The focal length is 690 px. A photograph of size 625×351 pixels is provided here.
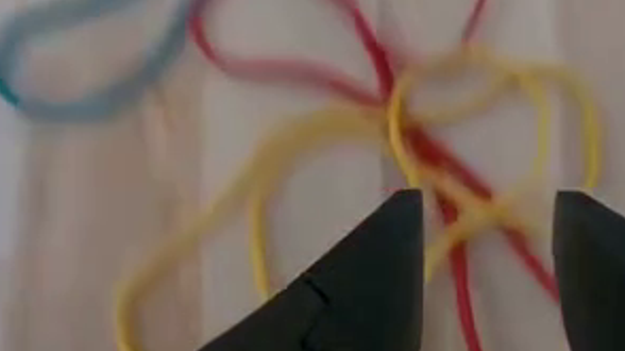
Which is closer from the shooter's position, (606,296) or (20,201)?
(606,296)

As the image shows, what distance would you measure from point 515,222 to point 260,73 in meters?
0.074

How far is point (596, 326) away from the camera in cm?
8.4

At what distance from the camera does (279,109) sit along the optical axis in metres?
0.175

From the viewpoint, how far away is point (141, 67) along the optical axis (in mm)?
179

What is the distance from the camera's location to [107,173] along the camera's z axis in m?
0.178

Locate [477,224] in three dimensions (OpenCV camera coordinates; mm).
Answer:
(41, 12, 168)

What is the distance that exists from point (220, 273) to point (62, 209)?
0.041 m

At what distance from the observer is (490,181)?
0.553 feet

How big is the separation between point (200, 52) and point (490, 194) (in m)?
0.081

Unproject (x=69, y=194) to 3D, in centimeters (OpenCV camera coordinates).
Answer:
(-5.7, 0.4, 17.8)

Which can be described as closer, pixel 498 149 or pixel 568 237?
pixel 568 237

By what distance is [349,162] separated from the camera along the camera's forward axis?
0.172 m

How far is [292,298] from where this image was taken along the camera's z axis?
2.87 inches

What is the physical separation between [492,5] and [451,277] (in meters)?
0.070

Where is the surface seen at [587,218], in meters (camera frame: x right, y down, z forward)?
(0.038, 0.006, 0.090)

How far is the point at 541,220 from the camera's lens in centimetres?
16.7

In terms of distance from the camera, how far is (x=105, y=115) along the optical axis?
0.179 metres

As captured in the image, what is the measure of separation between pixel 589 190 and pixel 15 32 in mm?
149

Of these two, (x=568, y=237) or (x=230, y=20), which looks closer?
(x=568, y=237)

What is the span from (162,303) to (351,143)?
0.058 m
